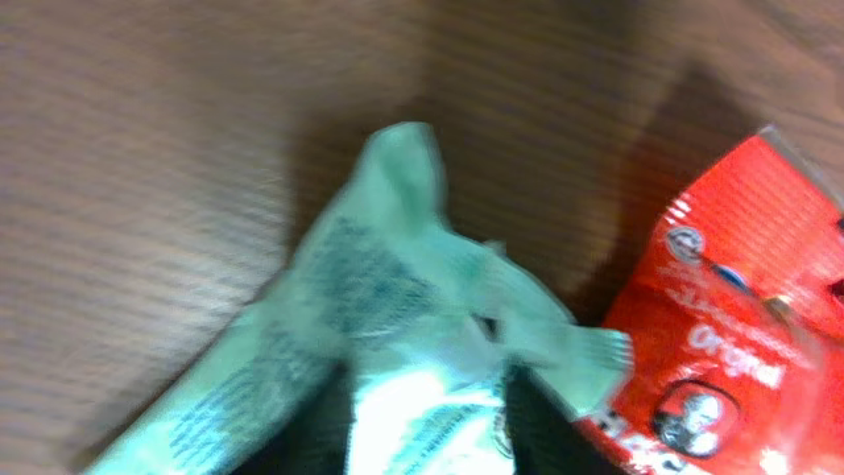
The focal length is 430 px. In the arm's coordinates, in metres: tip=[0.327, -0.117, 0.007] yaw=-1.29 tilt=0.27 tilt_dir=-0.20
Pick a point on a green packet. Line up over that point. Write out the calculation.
Green packet: pixel (385, 290)
Spot straight below the gripper: (420, 389)
Offset right in the picture ~ -0.007 m
Offset up in the picture ~ 0.022 m
Picture right, in the arm's axes = (cos(yaw), sin(yaw)) = (cos(-1.29), sin(-1.29)) = (0.277, -0.961)
Picture up, in the arm's axes = (-sin(yaw), cos(yaw)) = (0.961, 0.277)
Move = offset right * picture right + offset up * picture up = -0.007 * (0.277, -0.961) + 0.022 * (0.961, 0.277) = (0.019, 0.013) m
Goal = tip + move = (0.327, -0.117) + (0.019, 0.013) = (0.346, -0.104) m
Distance to move = sqrt(0.019**2 + 0.013**2) = 0.023 m
Lined up already (within 0.02 m)? 0.023 >= 0.02, so no
